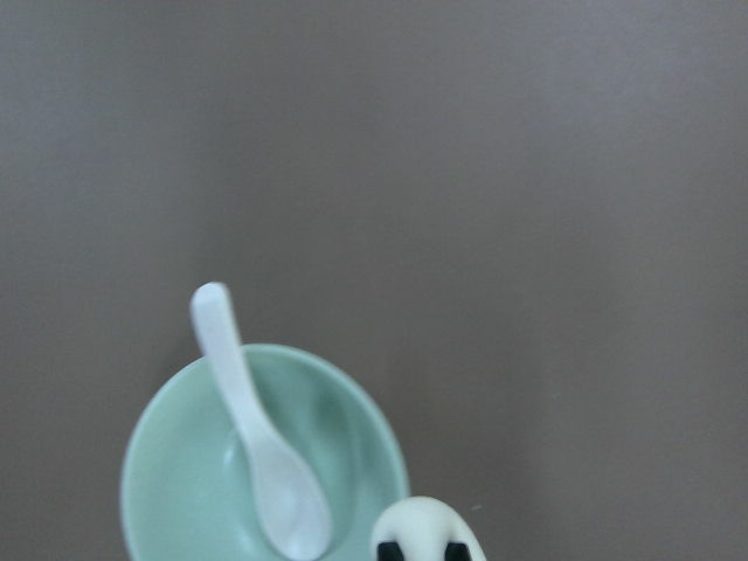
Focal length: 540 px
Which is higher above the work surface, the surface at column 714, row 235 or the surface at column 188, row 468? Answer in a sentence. The surface at column 188, row 468 is higher.
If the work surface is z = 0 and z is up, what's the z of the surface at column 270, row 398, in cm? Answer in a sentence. It's 1.8 centimetres up.
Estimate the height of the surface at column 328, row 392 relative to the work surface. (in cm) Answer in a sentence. It's 2.0 centimetres up.
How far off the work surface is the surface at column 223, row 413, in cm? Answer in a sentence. Its height is 2.4 centimetres.
